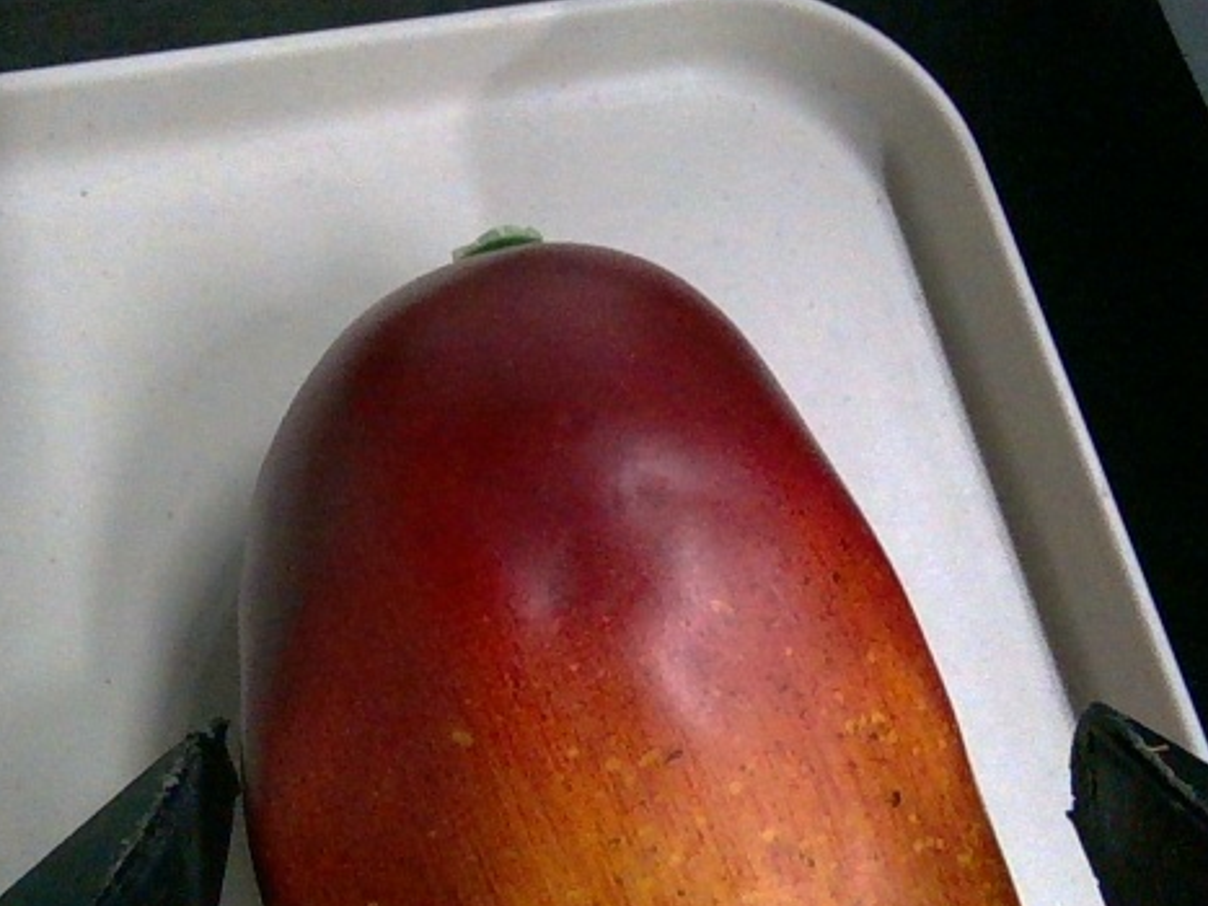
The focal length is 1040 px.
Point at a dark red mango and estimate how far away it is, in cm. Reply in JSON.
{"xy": [619, 821], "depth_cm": 7.1}
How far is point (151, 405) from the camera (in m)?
0.132
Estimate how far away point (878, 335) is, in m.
0.145
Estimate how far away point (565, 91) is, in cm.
14.7
